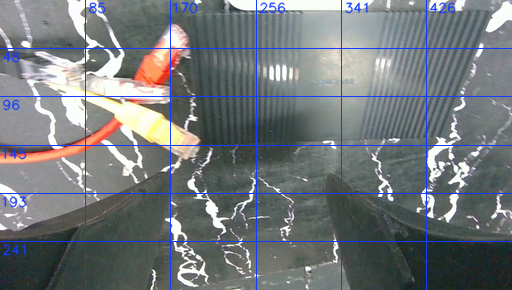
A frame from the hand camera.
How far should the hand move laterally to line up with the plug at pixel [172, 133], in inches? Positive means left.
+1.3
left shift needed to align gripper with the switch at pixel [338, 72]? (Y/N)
N
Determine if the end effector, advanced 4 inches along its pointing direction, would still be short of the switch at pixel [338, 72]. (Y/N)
N
